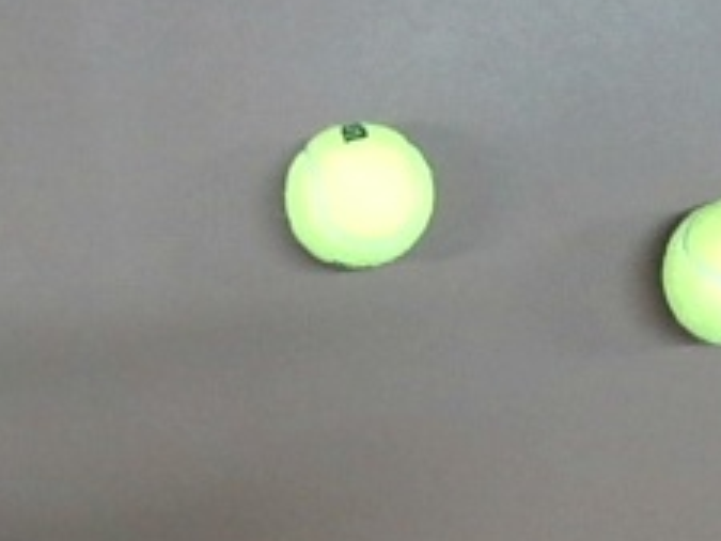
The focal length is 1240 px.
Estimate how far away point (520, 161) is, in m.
0.601
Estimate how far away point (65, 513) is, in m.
0.640
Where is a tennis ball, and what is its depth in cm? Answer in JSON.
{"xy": [357, 193], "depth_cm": 54.8}
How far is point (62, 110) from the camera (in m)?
0.599
